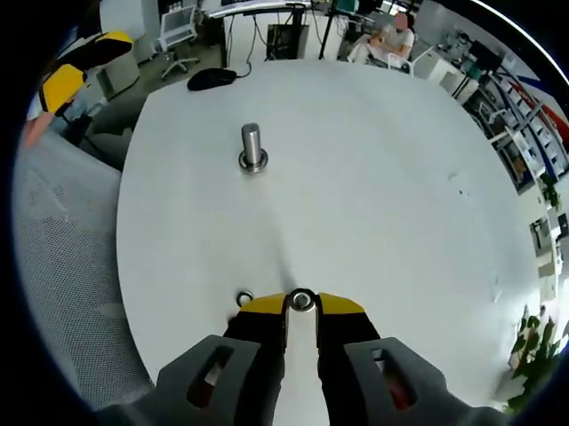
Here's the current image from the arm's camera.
Looking at the surface at (201, 258) and the surface at (265, 169), what sits nearer the lens is the surface at (201, 258).
Comparing how far the surface at (341, 86) and the surface at (380, 184) are from the camera, the farther is the surface at (341, 86).
The estimated depth of the surface at (197, 132) from the camera is 252 mm.
The range from the camera to the surface at (356, 269) is 200 mm.
From the viewpoint of this photo, the surface at (304, 195) is 229 mm away.
Taking depth into account, the surface at (380, 184) and the surface at (197, 132) are 295 mm apart.
